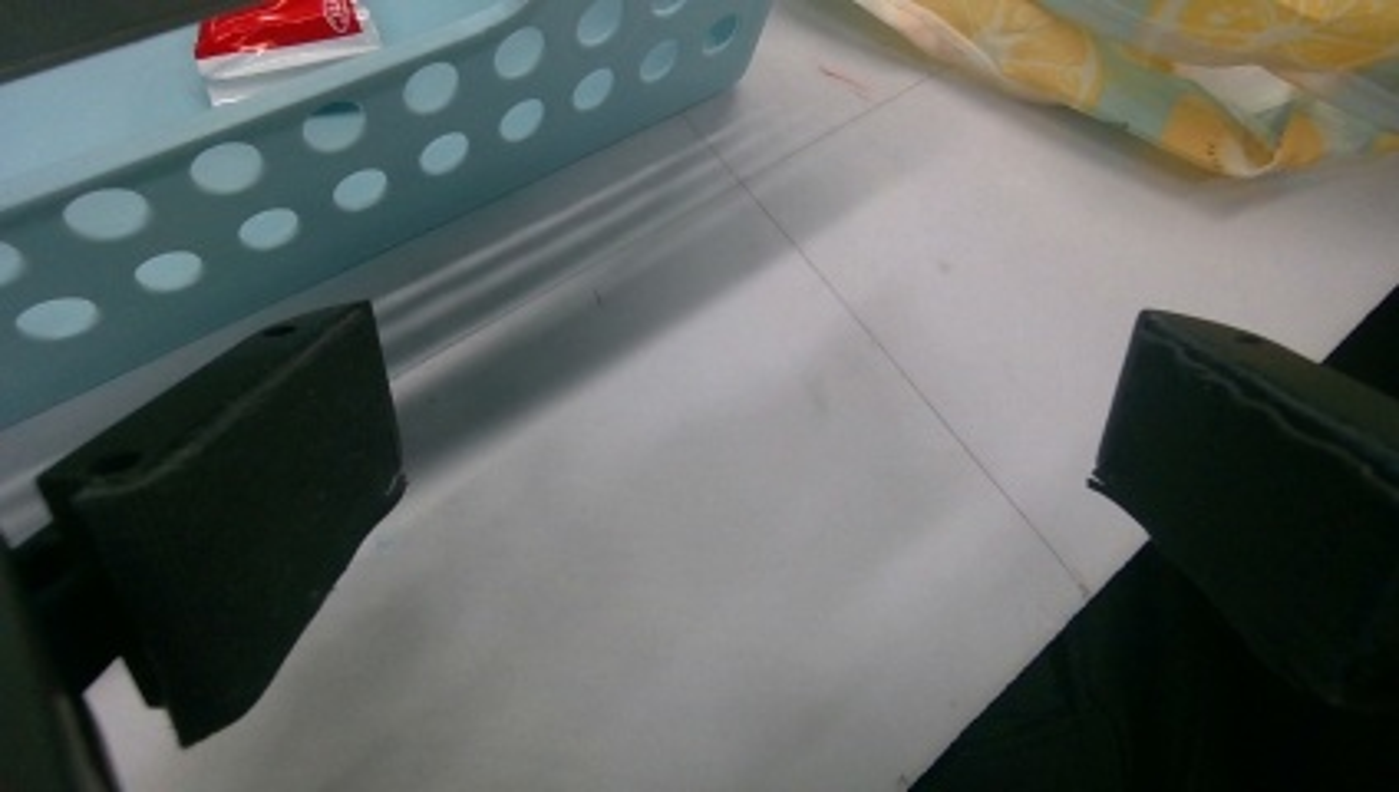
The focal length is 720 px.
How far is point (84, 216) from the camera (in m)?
0.09
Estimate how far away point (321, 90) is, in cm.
9.3
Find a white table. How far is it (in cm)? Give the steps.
Position in the image: (744, 496)
Opposite edges: (491, 213), (990, 698)
Apparent size = sqrt((990 - 491)^2 + (698 - 213)^2) = 696 px
Real size: about 13.0 cm
Distance from the camera = focal length * real size / apparent size = 720 * 13.0 / 696 = 13.4 cm
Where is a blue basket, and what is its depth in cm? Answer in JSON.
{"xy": [249, 183], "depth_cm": 9.9}
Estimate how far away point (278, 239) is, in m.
0.11
